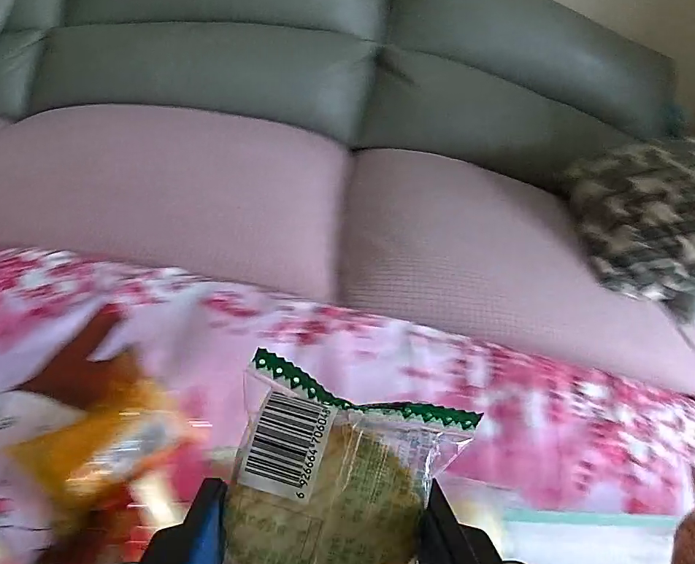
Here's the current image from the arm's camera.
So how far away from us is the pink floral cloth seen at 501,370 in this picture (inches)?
15.2
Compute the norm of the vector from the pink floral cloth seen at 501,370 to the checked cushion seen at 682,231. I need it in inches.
16.7
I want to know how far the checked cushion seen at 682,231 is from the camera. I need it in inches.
20.9
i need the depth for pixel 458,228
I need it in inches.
23.6
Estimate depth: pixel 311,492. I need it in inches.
3.7
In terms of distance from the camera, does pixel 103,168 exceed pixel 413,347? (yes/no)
yes
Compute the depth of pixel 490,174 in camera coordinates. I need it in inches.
34.2
